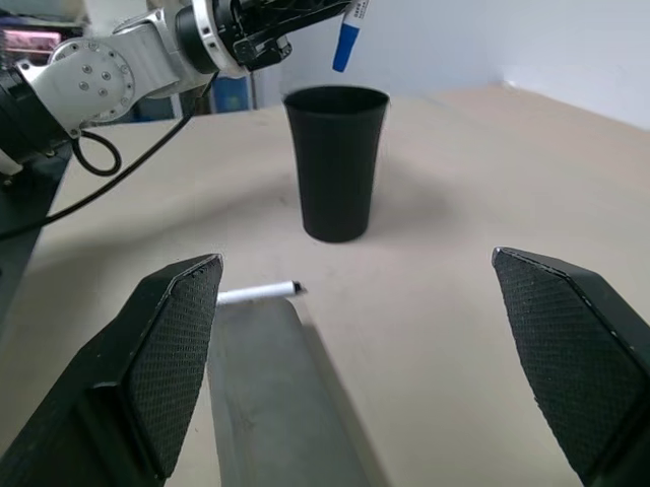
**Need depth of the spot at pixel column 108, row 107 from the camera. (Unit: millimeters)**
around 296 mm

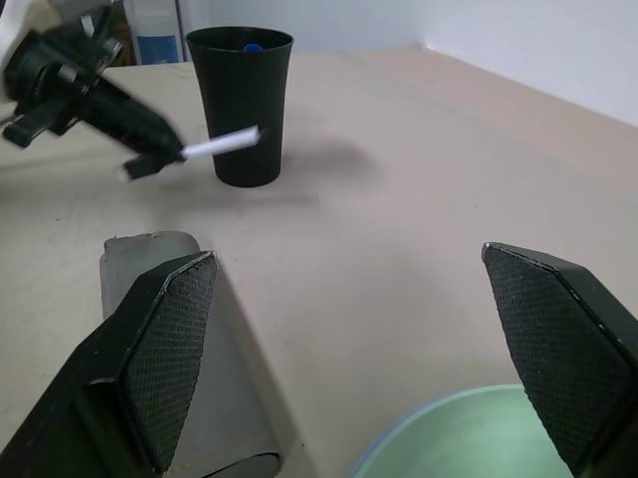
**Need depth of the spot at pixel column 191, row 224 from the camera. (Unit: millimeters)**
around 301 mm

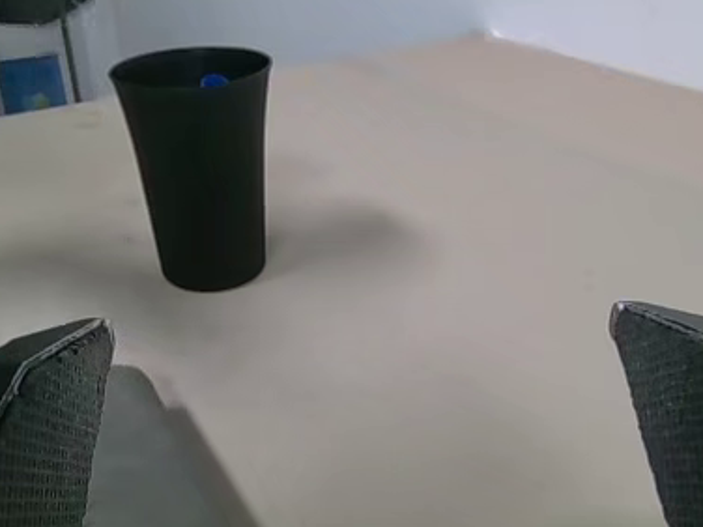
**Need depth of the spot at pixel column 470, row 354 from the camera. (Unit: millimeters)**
around 343 mm

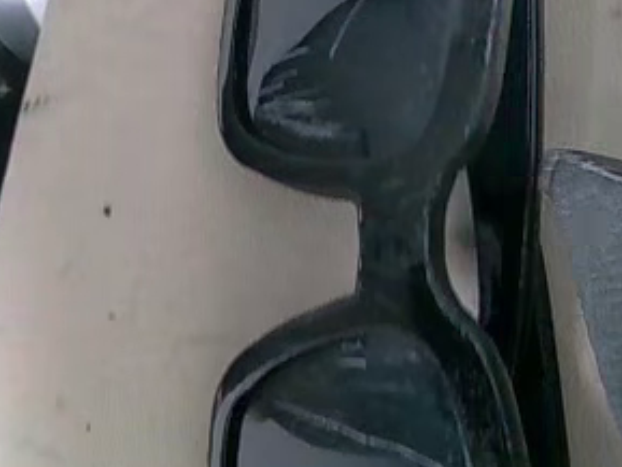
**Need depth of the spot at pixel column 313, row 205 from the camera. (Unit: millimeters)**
around 132 mm

